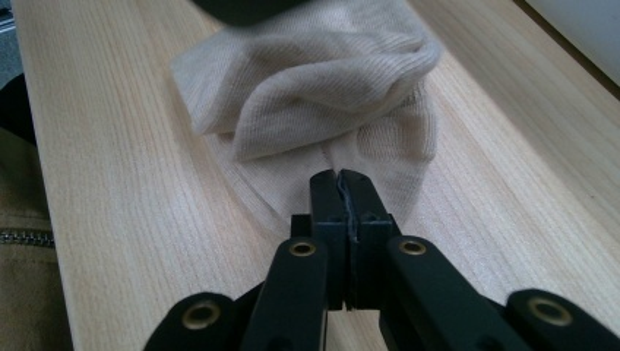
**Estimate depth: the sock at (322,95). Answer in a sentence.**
The sock at (322,95) sits about 80 millimeters away.

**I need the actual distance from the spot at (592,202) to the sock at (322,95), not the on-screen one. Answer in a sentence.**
I get 109 millimeters.

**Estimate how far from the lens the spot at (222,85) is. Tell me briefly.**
88 millimeters.

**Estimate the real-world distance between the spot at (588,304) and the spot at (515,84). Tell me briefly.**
About 87 millimeters.

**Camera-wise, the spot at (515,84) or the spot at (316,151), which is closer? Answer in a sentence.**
The spot at (316,151) is the nearer one.

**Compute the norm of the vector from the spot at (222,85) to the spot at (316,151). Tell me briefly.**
~36 millimeters

